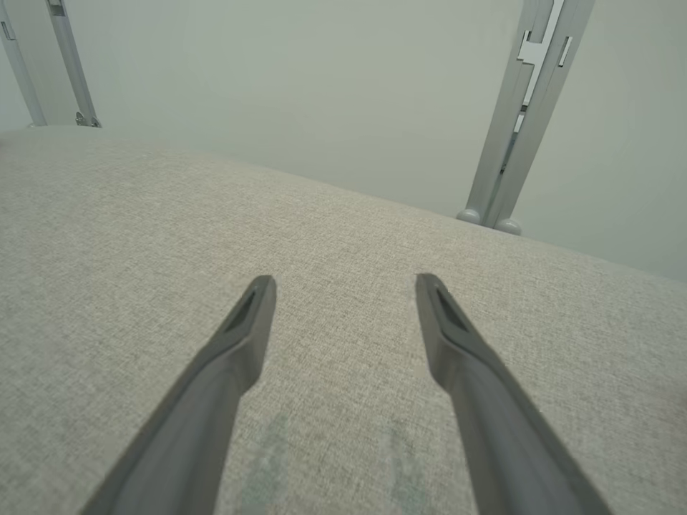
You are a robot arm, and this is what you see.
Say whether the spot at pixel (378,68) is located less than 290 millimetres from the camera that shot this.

Nope.

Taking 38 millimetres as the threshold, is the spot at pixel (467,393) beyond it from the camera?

Yep.

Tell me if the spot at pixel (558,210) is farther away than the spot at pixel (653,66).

Yep.

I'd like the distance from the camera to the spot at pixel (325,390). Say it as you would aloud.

One hundred forty-nine millimetres.

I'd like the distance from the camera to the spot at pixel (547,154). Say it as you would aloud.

Five hundred five millimetres.

